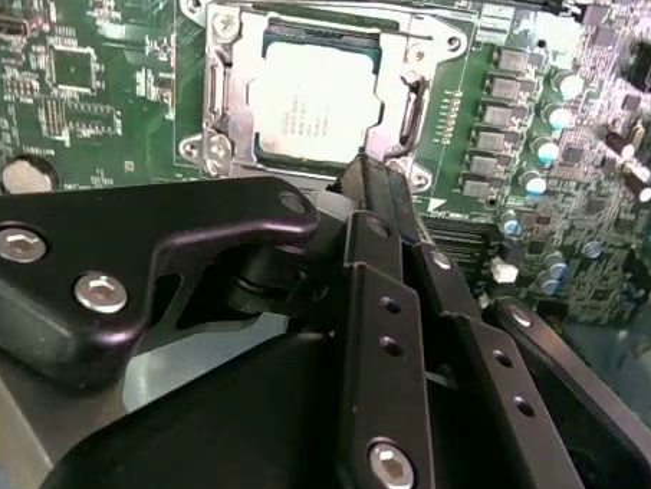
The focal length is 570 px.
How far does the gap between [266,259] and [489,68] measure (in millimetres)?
142

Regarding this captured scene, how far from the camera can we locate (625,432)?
0.325 feet

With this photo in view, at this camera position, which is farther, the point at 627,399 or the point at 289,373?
the point at 627,399

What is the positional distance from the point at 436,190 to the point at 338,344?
0.163 metres

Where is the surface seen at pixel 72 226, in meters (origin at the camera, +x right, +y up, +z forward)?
(-0.036, 0.003, 0.082)

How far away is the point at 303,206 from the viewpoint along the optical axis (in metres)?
0.117

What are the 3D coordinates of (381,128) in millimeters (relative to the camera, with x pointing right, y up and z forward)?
(21, 44, 217)

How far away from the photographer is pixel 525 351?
11.4 centimetres

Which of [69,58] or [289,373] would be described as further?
[69,58]

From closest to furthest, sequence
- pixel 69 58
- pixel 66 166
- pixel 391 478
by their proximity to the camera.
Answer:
pixel 391 478
pixel 69 58
pixel 66 166

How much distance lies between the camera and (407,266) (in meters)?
0.127

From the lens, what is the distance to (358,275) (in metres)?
0.101

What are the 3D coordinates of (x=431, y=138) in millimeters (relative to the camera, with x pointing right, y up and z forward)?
(43, 42, 227)

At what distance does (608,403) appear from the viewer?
0.107 meters

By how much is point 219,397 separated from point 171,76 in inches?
6.75

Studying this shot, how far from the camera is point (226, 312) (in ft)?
0.369

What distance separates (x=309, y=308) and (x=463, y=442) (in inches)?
1.64

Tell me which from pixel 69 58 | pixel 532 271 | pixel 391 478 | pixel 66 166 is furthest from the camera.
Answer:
pixel 532 271

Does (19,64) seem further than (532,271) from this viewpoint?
No

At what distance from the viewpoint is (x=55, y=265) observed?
75 mm

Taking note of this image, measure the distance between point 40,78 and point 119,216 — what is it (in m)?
0.163

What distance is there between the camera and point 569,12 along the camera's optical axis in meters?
0.189

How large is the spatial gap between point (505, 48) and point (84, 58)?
0.157 m
